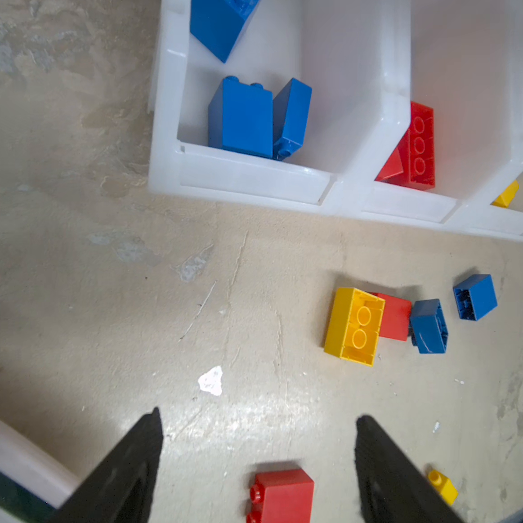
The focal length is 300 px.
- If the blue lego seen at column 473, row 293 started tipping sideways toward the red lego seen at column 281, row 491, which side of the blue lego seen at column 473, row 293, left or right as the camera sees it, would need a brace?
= left
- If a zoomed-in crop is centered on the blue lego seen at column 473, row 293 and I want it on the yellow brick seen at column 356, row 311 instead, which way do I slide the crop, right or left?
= left
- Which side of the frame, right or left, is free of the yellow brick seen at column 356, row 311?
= left
